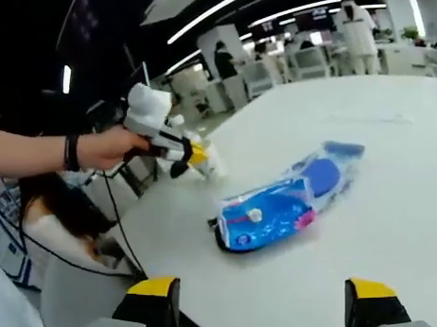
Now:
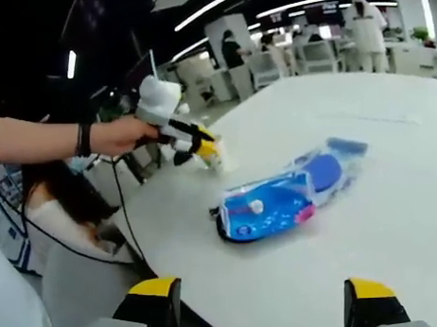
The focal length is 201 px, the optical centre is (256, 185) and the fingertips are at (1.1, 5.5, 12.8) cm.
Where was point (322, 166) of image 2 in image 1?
[319, 171]
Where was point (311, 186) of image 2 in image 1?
[310, 191]
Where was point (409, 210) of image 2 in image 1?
[409, 209]
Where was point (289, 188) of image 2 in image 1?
[288, 194]
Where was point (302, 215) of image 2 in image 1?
[301, 221]
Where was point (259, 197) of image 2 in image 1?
[257, 205]
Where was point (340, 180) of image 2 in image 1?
[339, 183]
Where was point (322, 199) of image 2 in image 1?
[321, 204]
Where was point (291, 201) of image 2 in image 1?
[290, 208]
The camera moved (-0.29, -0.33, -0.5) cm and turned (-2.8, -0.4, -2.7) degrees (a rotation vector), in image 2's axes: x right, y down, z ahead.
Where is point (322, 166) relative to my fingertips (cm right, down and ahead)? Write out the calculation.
In image 1: (319, 171)
Lens distortion: small
Corrected for the turn = (319, 171) rotated by (2.8, 0.4, 2.7) degrees = (322, 164)
Shift in y = 164 - 166 = -2 px, too small to triangulate
Depth ≈ 35.7 cm
Right of the camera ≈ 12.0 cm
Down from the camera ≈ -3.5 cm
Offset = (right, down, depth) - fingertips = (12.0, -3.5, 35.7) - (1.1, 5.5, 12.8) = (10.9, -9.0, 22.9) cm
If I closed now, would that point be between the fingertips? no
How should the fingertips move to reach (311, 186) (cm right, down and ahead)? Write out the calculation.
In image 1: (310, 191)
Lens distortion: small
Corrected for the turn = (310, 191) rotated by (2.8, 0.4, 2.7) degrees = (311, 184)
Shift in y = 184 - 186 = -2 px, too small to triangulate
Depth ≈ 28.3 cm
Right of the camera ≈ 7.9 cm
Down from the camera ≈ 0.1 cm
Offset = (right, down, depth) - fingertips = (7.9, 0.1, 28.3) - (1.1, 5.5, 12.8) = (6.8, -5.4, 15.5) cm
If I closed now, would that point be between the fingertips? no
